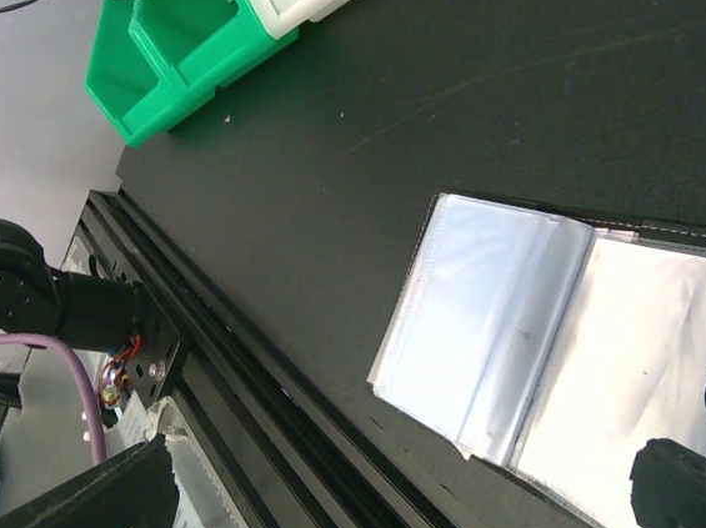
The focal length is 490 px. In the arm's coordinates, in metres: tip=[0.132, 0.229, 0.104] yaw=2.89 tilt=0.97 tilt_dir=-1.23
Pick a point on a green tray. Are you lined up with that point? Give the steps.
Green tray: at (165, 50)
Spot straight below the gripper: (576, 458)
Offset right in the image ≈ -0.270 m
Offset up in the image ≈ 0.304 m
Image right, in the arm's axes = (cos(yaw), sin(yaw)) = (cos(2.89), sin(2.89)) = (-0.969, 0.249)
Image up, in the arm's axes = (-sin(yaw), cos(yaw)) = (-0.249, -0.969)
Move = offset right · image right + offset up · image up = -0.270 · (-0.969, 0.249) + 0.304 · (-0.249, -0.969) = (0.186, -0.362) m
Goal = tip + move = (0.132, 0.229) + (0.186, -0.362) = (0.318, -0.133) m
Distance to move = √(0.186² + (-0.362)²) = 0.407 m
Lined up (within 0.02 m)? 0.407 ≥ 0.02, so no
